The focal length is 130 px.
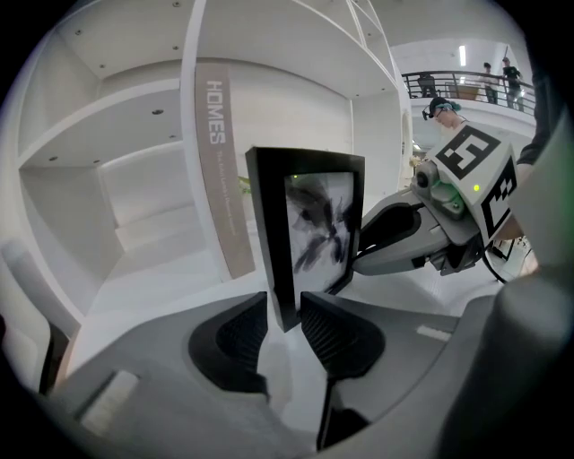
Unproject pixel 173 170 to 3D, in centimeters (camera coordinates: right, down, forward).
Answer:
(-28.3, -14.3, 26.4)

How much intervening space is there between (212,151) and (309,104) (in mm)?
520

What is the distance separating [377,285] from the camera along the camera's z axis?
6.20 inches

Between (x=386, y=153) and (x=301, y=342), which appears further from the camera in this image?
(x=386, y=153)

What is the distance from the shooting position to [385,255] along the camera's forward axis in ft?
0.374

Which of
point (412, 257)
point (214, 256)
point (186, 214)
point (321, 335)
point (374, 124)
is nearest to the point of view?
point (321, 335)

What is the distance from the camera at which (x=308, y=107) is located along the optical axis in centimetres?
41.4

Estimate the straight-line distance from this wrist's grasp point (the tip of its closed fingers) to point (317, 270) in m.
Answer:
0.029

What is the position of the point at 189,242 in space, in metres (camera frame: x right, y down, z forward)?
(-0.225, 0.034, 0.274)

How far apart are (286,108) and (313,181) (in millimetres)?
462

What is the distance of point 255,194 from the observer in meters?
0.087

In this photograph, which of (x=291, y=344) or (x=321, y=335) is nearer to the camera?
(x=321, y=335)

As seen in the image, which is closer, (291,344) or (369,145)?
(291,344)

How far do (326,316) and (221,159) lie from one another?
0.166 metres

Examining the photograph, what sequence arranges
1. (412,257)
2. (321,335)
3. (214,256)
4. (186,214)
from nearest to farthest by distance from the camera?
(321,335) < (412,257) < (214,256) < (186,214)

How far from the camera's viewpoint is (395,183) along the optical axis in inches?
19.70

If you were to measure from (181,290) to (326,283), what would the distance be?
0.200 m

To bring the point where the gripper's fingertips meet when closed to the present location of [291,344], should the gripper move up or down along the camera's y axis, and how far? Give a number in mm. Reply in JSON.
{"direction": "down", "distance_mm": 58}

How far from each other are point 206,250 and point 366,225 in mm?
282

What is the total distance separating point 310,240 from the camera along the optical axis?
10.8cm

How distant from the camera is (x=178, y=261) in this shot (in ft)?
0.707

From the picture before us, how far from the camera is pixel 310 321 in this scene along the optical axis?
8.5 cm

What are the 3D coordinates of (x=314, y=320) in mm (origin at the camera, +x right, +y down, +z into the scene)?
(19, 63, 80)

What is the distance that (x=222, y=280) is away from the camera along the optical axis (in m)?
0.180

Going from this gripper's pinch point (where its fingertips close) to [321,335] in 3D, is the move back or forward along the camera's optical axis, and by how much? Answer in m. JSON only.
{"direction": "back", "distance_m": 0.038}

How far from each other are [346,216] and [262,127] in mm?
407

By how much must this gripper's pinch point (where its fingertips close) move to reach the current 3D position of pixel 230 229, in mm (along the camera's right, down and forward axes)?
(-78, -51, 52)
